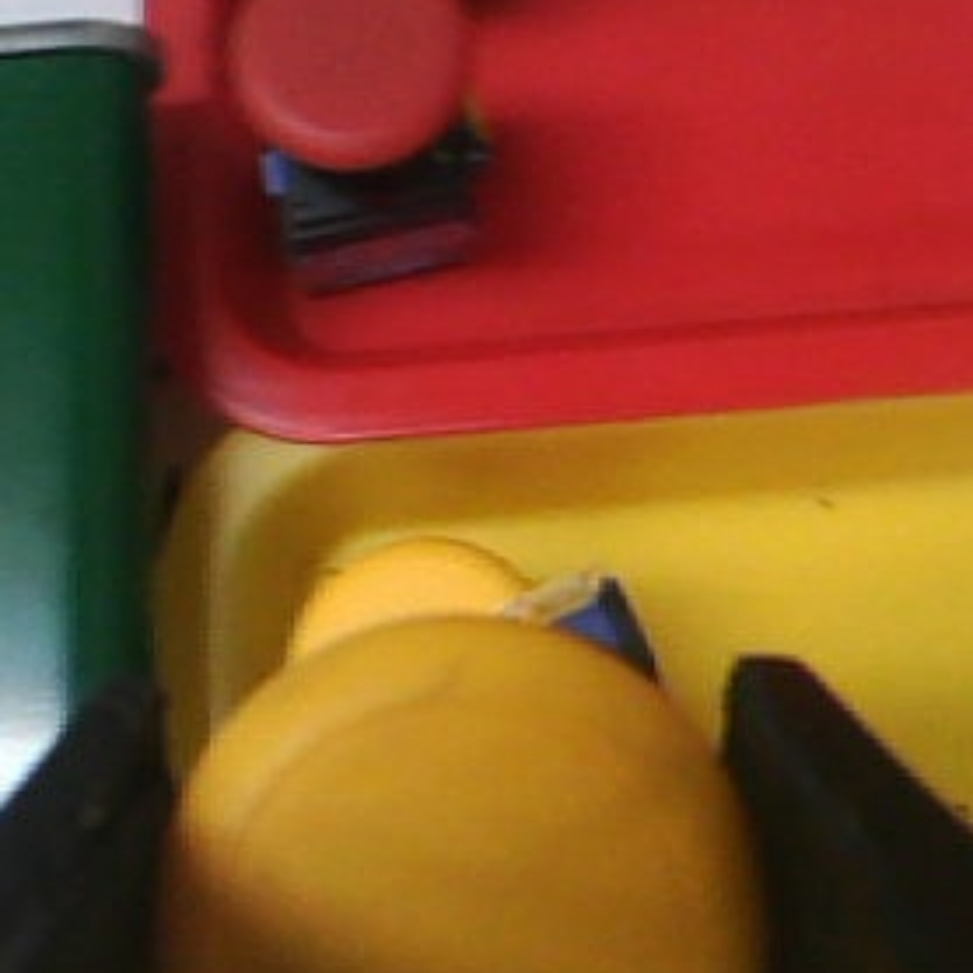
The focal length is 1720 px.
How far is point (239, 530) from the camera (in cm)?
29.6
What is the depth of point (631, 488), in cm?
31.6
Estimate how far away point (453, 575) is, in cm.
24.6
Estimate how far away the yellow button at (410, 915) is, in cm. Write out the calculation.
Physical span: about 3.4 cm
Edge pixels: (162, 915), (761, 915)
Apparent span = 761 - 162 = 599 px
Depth = focal length * physical span / apparent span = 1720 * 3.4 / 599 = 9.8 cm
